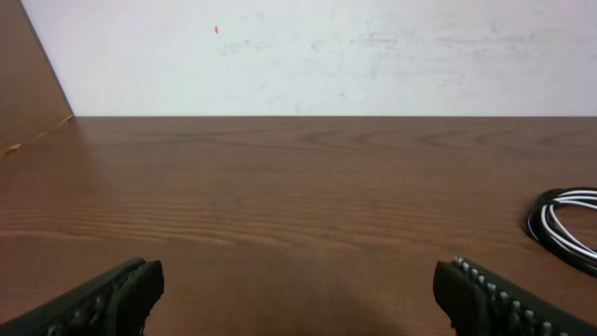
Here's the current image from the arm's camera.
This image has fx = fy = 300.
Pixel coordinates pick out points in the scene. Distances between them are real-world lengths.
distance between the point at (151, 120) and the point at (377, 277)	55 centimeters
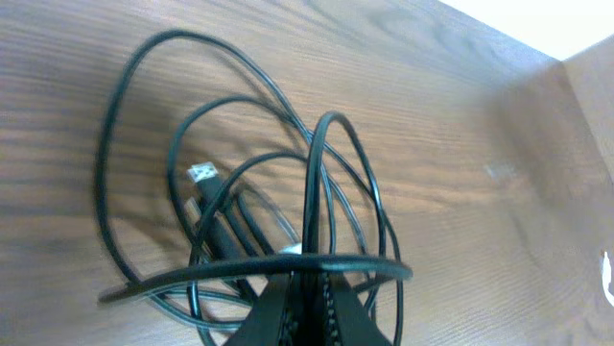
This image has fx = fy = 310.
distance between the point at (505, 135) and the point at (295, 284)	52 centimeters
